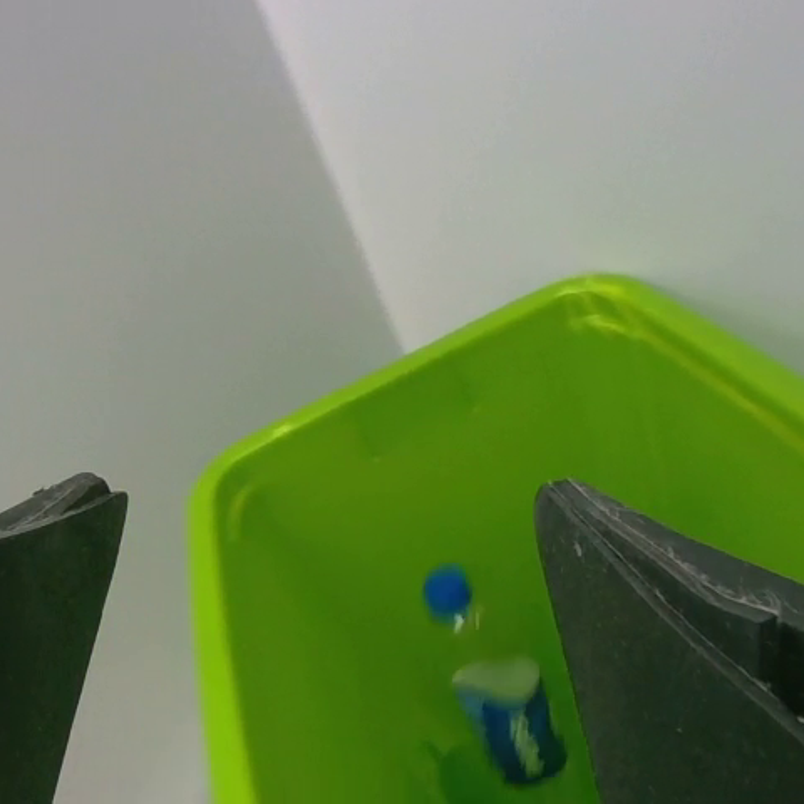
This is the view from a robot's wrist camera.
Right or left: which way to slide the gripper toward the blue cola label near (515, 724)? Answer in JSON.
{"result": "right"}
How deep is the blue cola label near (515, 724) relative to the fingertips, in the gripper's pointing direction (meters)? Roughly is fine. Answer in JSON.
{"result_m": 0.05}
